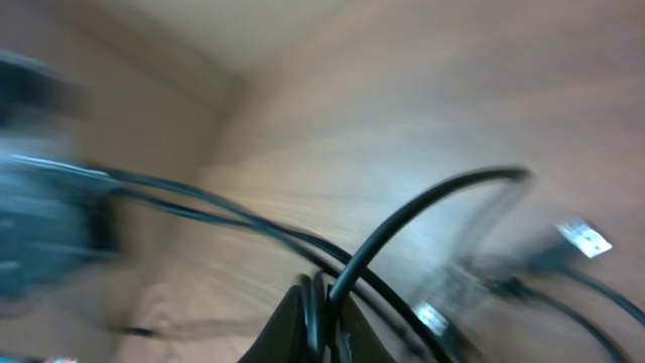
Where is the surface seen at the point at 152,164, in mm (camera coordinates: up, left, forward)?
(39, 407, 796)

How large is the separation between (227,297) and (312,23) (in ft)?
1.63

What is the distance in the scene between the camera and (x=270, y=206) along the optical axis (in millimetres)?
467

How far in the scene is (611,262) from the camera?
0.17 m

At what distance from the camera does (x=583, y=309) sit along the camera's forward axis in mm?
167

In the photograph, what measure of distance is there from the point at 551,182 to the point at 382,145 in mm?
161

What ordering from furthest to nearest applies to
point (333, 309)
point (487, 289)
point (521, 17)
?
1. point (521, 17)
2. point (487, 289)
3. point (333, 309)

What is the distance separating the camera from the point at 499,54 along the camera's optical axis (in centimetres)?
27.3

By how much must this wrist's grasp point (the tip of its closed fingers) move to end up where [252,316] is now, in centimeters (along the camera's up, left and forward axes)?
(-12.7, 8.0, 29.5)

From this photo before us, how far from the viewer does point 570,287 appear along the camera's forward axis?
17.5 cm

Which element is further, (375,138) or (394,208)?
(375,138)

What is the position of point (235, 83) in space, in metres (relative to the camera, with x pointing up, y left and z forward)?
(0.265, 0.228, 0.887)

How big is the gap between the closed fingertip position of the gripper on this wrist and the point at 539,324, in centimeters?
15.4

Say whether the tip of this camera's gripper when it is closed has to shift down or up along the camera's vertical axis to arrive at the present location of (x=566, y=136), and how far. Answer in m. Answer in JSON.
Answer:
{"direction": "up", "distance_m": 0.063}

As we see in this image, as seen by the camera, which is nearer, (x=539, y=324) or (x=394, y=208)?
(x=539, y=324)

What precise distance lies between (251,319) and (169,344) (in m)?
0.24

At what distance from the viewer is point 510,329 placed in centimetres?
18.7

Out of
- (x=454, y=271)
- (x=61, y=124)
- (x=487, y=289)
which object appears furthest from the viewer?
(x=61, y=124)

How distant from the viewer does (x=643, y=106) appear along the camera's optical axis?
0.602 feet

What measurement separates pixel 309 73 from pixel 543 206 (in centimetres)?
43.2

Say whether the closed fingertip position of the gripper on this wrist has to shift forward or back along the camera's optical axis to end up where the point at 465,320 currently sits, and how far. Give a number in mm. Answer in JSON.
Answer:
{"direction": "forward", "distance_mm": 114}

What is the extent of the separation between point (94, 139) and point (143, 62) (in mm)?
216

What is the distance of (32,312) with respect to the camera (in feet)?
2.21

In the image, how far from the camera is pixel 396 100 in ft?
1.15

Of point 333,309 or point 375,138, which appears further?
point 375,138

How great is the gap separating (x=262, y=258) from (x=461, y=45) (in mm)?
332

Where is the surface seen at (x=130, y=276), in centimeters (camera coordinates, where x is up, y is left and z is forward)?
(-22.7, 44.5, 76.6)
